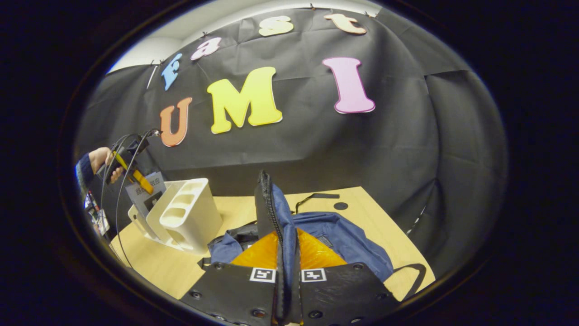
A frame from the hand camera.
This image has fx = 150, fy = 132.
> Distance of the point at <354, 182> relative to the point at <186, 143> in cm?
90 centimeters.
> Is the point at <287, 181> less than 30 centimeters from the camera?
No.
> Please report the distance between the lens and the point at <354, 182>. Answer in cm.
62 centimeters.
> Depth estimate for the point at <219, 194>, please. Answer in cm.
68 centimeters.
> From the camera's point of view, which is nearer: the point at <186, 143> or the point at <309, 239>?
The point at <309, 239>.
> Which of these two is further from the camera: the point at <390, 154>, the point at <192, 122>?
The point at <192, 122>.
